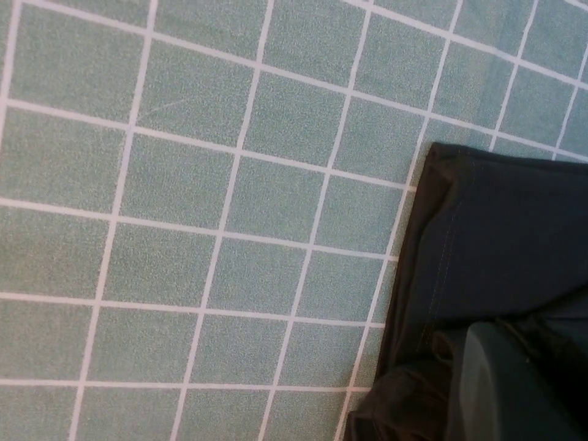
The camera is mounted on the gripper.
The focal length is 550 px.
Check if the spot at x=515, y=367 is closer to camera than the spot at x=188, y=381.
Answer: Yes.
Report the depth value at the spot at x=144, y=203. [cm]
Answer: 24 cm.
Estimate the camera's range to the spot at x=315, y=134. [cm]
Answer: 26 cm.
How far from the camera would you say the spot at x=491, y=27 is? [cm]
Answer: 29 cm.
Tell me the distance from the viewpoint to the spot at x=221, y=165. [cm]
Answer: 25 cm.
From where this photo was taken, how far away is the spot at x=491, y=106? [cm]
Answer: 30 cm.
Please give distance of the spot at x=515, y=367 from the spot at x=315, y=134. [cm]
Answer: 18 cm.
